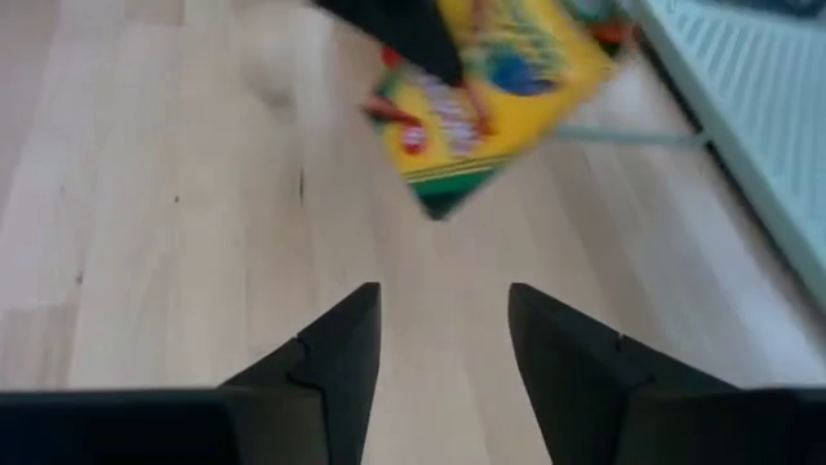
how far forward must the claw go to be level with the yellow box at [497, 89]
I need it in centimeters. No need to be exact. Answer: 8
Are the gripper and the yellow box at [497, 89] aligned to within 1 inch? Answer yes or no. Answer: No.
